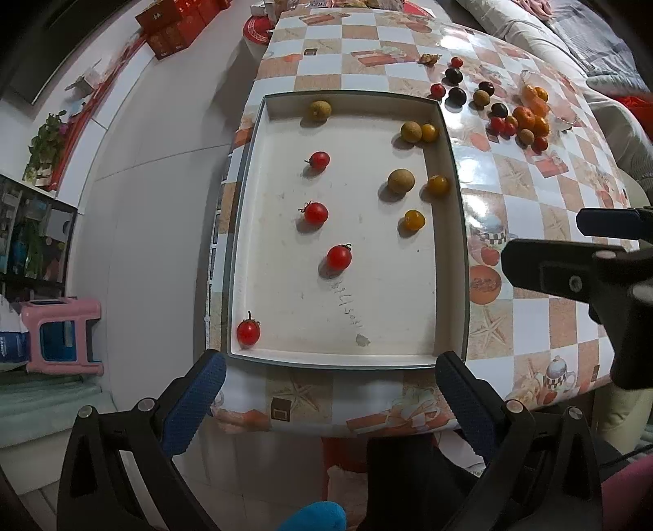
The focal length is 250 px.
the depth at pixel <441, 117>?
[a] 490 mm
[b] 330 mm
[c] 149 mm
[d] 222 mm
-> [d] 222 mm
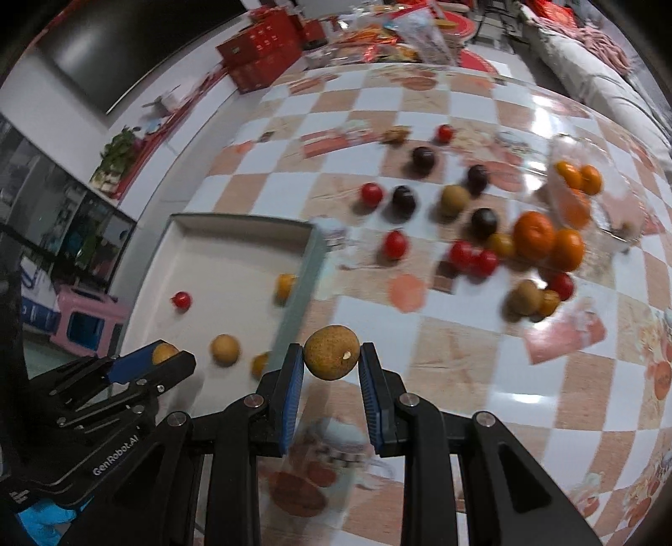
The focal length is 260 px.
the depth at pixel <345, 156>?
[a] 393 mm
[b] 260 mm
[c] 897 mm
[d] 594 mm
-> [b] 260 mm
